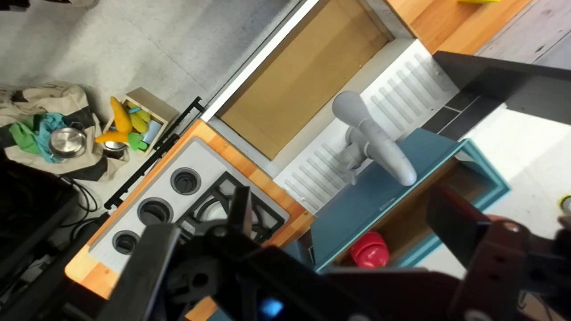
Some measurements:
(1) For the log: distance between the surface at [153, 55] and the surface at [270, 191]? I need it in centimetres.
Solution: 69.2 centimeters
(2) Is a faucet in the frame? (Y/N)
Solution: Y
